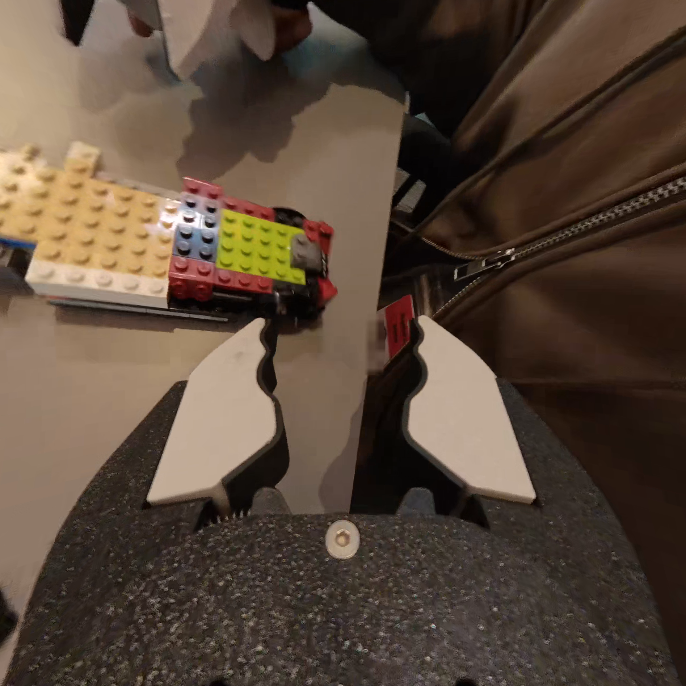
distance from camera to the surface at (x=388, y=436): 18.0 centimetres
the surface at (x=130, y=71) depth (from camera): 16.0 centimetres
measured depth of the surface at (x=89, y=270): 10.6 centimetres
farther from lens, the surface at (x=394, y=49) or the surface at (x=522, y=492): the surface at (x=394, y=49)
